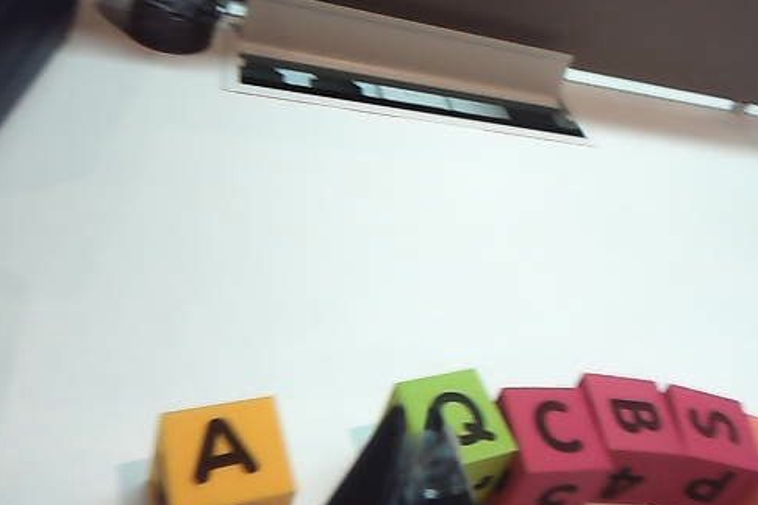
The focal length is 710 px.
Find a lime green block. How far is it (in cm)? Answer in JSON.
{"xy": [488, 446], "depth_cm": 35.4}
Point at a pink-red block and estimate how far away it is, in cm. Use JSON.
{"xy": [560, 468], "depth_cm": 35.8}
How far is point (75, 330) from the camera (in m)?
0.387
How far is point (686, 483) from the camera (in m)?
0.408
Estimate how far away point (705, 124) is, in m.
0.948
